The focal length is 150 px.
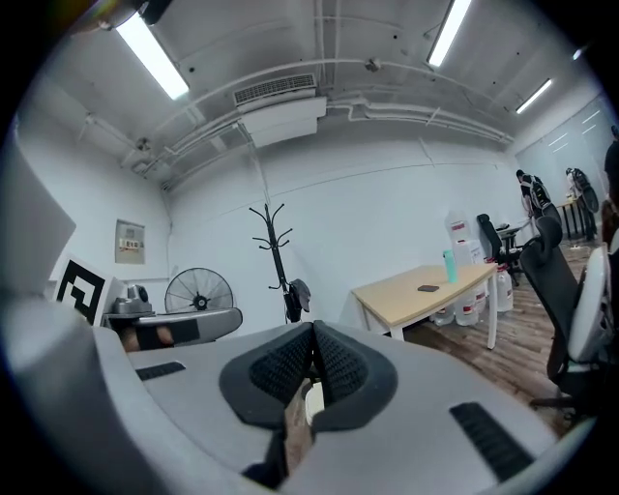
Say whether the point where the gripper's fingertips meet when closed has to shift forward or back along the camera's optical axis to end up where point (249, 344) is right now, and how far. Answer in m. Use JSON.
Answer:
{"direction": "back", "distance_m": 0.035}

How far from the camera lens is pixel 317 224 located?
181.5 cm

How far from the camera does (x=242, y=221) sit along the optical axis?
182.7 cm

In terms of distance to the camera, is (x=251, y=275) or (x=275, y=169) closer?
(x=251, y=275)

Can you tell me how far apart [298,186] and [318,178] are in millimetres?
300

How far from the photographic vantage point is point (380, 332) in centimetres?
161.3

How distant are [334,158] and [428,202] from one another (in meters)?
1.549

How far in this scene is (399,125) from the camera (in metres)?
1.980

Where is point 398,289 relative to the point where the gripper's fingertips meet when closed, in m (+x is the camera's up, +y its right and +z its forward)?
(-0.309, 0.752, 1.034)

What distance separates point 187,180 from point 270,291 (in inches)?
93.88

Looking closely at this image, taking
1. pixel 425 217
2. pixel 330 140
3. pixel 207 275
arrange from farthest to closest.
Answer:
1. pixel 330 140
2. pixel 425 217
3. pixel 207 275

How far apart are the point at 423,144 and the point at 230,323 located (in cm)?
332.1

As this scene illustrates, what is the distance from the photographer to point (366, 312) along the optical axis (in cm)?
165.2

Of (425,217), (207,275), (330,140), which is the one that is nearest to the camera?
(207,275)

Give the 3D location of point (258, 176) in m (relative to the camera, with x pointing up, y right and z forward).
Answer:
(1.017, -0.772, 1.893)

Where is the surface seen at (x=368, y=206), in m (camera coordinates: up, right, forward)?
(0.544, 0.734, 1.814)

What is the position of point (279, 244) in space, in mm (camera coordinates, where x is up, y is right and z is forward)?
(46, -425, 1802)

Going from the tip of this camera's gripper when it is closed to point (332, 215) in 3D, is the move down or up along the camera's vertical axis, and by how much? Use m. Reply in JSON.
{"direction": "up", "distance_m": 0.469}

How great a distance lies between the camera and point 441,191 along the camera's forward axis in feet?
5.876

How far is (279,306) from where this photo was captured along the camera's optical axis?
1.704 m

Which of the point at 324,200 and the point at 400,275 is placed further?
the point at 324,200

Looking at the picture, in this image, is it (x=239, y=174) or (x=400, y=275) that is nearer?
(x=400, y=275)

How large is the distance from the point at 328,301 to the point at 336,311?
163mm

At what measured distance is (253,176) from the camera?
1906 mm

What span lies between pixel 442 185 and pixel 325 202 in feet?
6.499

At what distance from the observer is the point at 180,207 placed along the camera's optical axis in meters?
1.890

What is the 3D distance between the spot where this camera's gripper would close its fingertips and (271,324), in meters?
1.890
